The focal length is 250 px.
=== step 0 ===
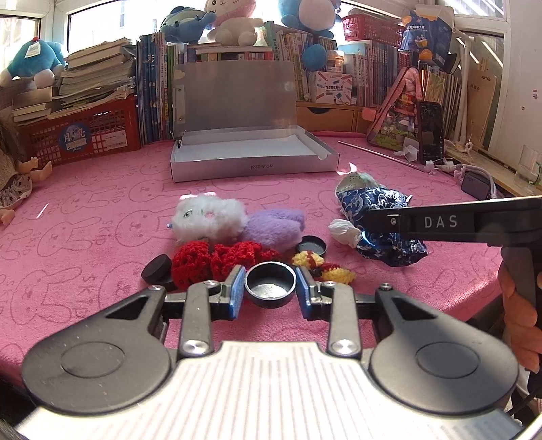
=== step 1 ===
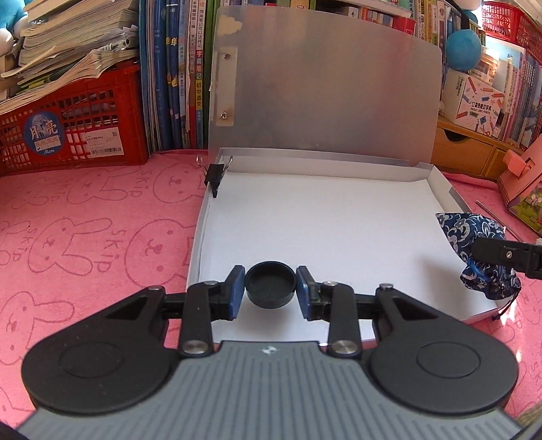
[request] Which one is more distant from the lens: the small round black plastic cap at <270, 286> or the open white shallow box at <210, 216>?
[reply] The open white shallow box
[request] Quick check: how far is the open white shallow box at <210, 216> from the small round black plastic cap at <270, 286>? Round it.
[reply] 4 inches
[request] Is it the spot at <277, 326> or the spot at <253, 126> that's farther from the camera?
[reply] The spot at <253, 126>
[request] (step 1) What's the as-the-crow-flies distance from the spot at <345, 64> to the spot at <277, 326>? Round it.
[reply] 12 inches
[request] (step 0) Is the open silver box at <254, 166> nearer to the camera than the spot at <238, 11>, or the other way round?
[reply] The open silver box at <254, 166>
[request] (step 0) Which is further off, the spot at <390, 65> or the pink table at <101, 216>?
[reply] The spot at <390, 65>
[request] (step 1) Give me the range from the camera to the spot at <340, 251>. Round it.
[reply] 9 inches
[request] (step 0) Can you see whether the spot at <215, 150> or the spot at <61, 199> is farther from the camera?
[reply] The spot at <215, 150>
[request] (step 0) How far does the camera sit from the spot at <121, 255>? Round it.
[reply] 10 inches
